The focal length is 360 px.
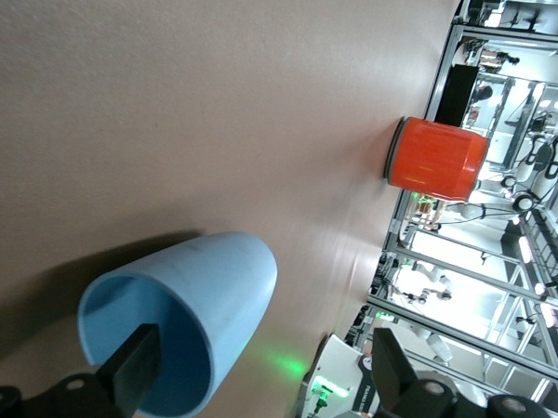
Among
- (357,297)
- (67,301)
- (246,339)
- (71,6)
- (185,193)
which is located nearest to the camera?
(71,6)

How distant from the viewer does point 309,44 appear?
315 millimetres

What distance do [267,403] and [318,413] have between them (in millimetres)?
339

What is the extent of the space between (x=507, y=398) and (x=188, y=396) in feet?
0.467

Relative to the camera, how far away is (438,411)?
3.73 inches

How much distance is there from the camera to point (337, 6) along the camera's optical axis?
1.127 ft

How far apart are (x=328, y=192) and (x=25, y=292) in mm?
404

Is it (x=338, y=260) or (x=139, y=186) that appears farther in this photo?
(x=338, y=260)

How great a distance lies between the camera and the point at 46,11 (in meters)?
0.128

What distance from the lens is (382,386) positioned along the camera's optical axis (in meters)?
0.131

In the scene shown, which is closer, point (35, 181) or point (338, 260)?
point (35, 181)

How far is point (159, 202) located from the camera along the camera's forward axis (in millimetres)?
207

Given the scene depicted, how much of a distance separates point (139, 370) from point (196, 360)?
0.233 ft

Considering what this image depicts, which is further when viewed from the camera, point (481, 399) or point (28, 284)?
point (481, 399)

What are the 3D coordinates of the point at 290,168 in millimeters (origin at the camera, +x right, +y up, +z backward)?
(12, 41, -362)

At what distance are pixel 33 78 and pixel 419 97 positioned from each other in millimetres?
1060

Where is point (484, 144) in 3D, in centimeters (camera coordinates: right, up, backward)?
(44.9, 14.1, -76.9)

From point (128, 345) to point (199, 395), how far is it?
0.063 metres

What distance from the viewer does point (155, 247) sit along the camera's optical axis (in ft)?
0.705

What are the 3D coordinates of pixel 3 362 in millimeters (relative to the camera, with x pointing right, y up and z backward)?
(-114, -64, -152)

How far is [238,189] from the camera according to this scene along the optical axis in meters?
0.282

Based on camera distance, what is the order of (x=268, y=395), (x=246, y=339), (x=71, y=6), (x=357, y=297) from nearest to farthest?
(x=71, y=6) < (x=246, y=339) < (x=268, y=395) < (x=357, y=297)

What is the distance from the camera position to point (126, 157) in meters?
0.177
